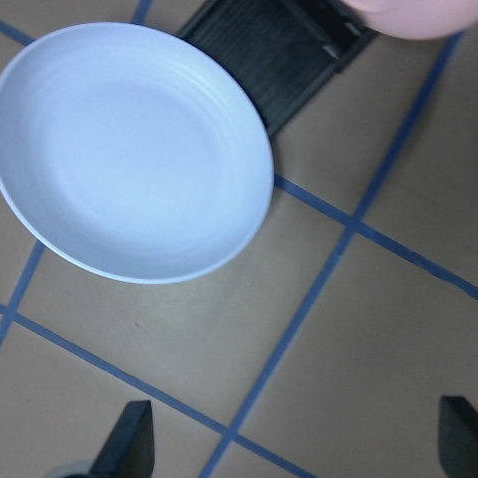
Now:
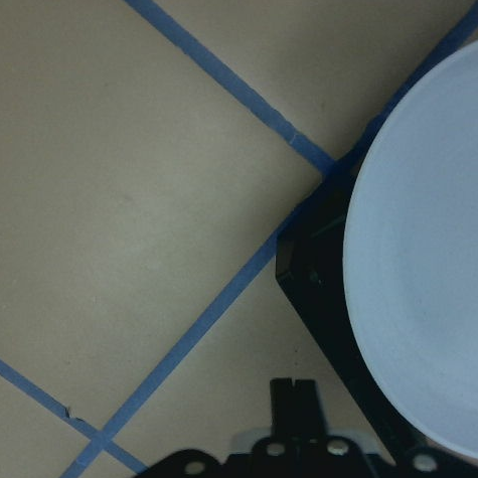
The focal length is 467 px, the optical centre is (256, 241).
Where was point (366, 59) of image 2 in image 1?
[112, 12]
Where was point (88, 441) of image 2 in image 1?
[0, 316]
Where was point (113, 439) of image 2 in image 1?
[17, 311]
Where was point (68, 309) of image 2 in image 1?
out of view
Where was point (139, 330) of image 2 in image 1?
[16, 224]
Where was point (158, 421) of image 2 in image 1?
[44, 290]
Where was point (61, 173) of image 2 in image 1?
out of view
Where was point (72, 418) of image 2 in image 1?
out of view
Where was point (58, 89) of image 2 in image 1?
out of view
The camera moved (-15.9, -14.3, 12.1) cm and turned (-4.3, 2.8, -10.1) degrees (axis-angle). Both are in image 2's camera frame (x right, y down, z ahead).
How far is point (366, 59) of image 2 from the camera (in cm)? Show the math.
In image 1: (112, 12)
Lens distortion: small
With the camera's turn undone = (112, 12) rotated by (4.3, -2.8, 10.1) degrees = (128, -62)
Parallax in x = 128 - 366 = -238 px
Pixels from centre = 128 - 256 = -128 px
Depth = (focal length × move right - pixels from centre × move ahead) / parallax = (467 × (-15.9) - (-128) × 12.1) / (-238) = (-7425.3 - (-1548.8)) / (-238) = -5876.5 / (-238) = 24.7 cm
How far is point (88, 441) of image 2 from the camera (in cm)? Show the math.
In image 1: (0, 316)
Lens distortion: small
With the camera's turn undone = (0, 316) rotated by (4.3, -2.8, 10.1) degrees = (-35, 233)
Parallax in y = 233 - 441 = -208 px
Pixels from centre = 233 - 241 = -8 px
Depth = (focal length × move down - pixels from centre × move ahead) / parallax = (467 × (-14.3) - (-8) × 12.1) / (-208) = (-6678.1 - (-96.8)) / (-208) = -6581.3 / (-208) = 31.6 cm
